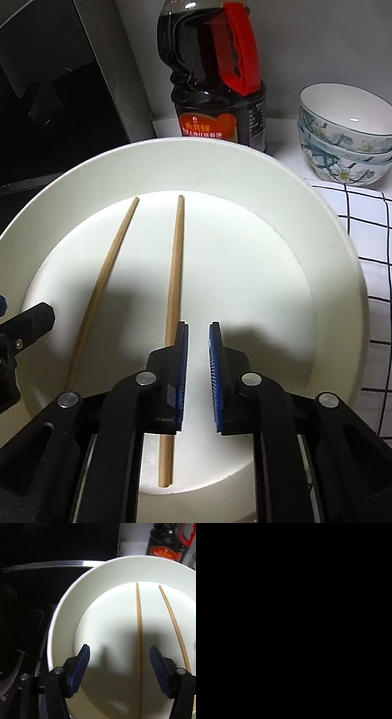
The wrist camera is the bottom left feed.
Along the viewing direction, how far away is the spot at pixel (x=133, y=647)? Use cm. About 16.6 centimetres
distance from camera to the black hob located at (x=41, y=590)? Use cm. About 27.3 centimetres
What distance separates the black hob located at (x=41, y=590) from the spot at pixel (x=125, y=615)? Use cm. About 21.1 centimetres
